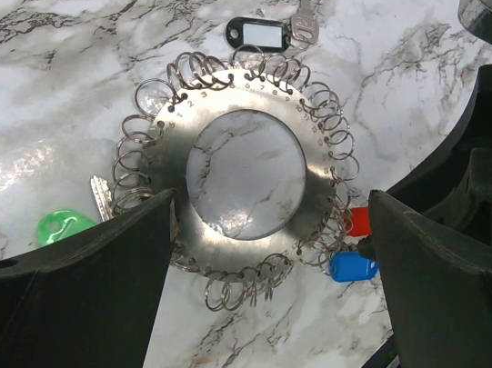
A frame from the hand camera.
Imagine looking back at the camera from the far side of the scene. Would the green key seen at column 60, row 224 be on your left or right compared to the silver key seen at column 305, row 24?
[A] left [B] right
Answer: B
If a visual-servo error is the green key seen at column 60, row 224's pixel position minus the silver key seen at column 305, row 24's, does the x part of that error point right or left?
[A] right [B] left
Answer: B
Would a depth camera at this viewpoint give the silver key seen at column 305, row 24 a greater depth reading than the green key seen at column 60, row 224?
[A] no [B] yes
Answer: B
To focus on the silver key seen at column 305, row 24 instead of the green key seen at column 60, row 224, should a photographer set the lens farther or nearer?
[A] farther [B] nearer
Answer: A
